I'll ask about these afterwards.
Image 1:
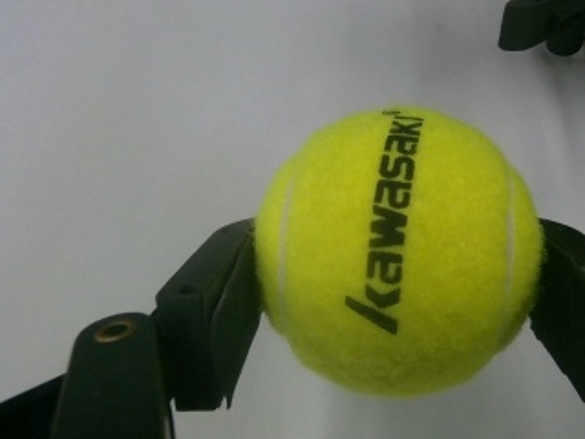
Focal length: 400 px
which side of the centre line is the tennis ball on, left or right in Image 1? right
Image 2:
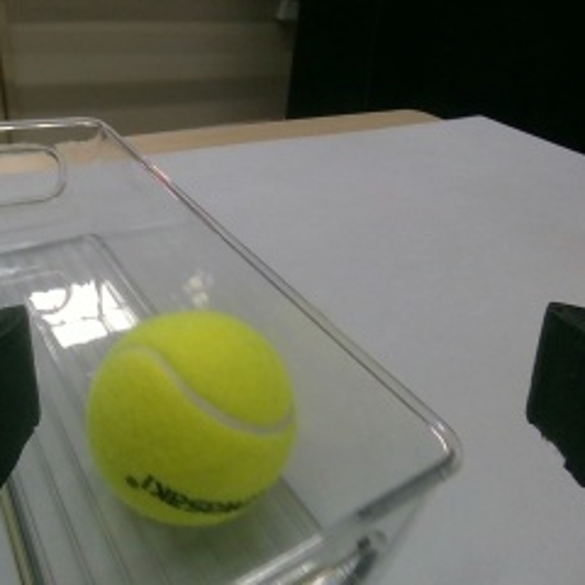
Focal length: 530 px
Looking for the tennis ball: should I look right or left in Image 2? left
